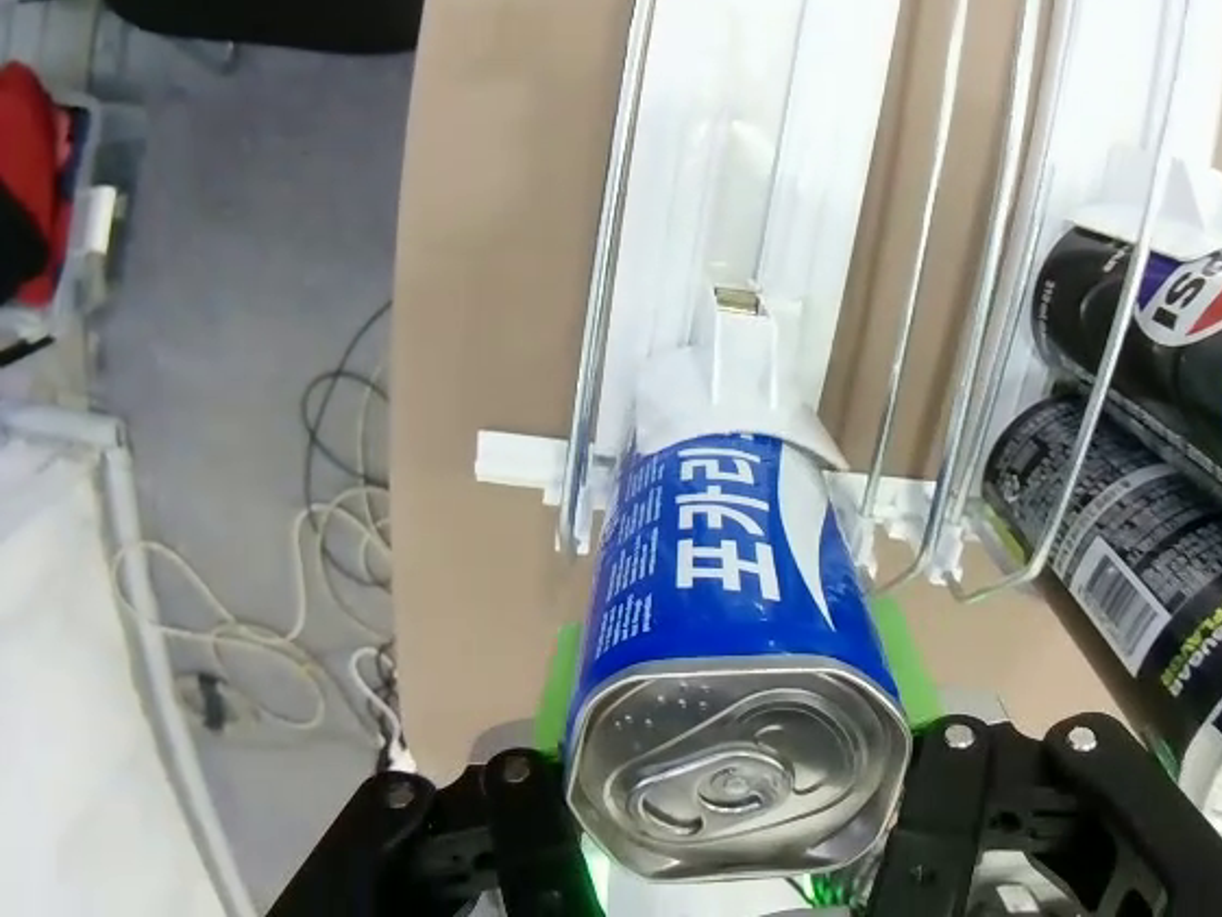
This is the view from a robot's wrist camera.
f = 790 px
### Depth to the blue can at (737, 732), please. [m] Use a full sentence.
The blue can at (737, 732) is at a depth of 0.107 m.

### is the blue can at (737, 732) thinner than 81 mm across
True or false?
true

